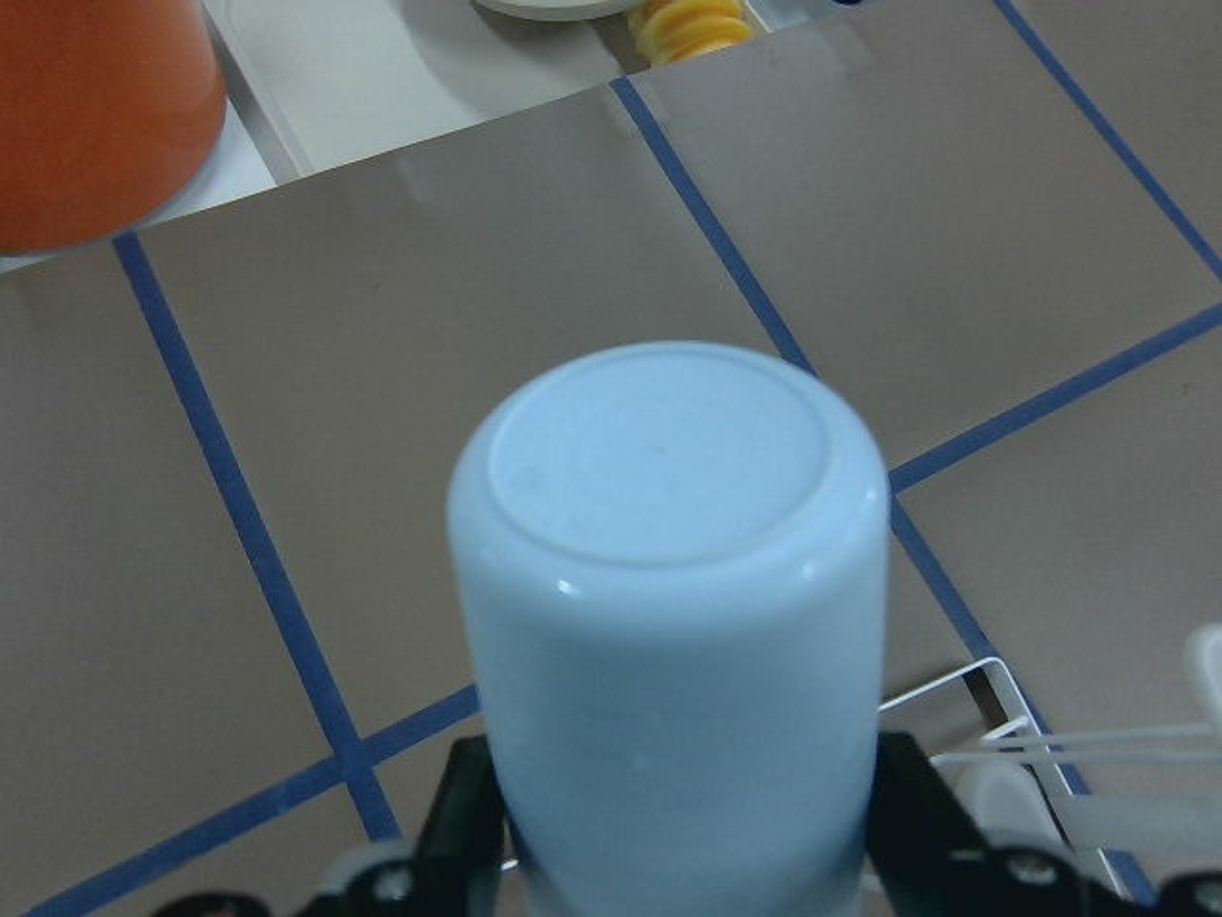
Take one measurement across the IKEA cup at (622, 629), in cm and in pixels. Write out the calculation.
True size ~ 5.4 cm
Endpoints: (466, 629), (884, 629)
Size in pixels = 884 - 466 = 418 px
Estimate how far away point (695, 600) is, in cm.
9.6
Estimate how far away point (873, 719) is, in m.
0.127
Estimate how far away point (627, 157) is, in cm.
42.6
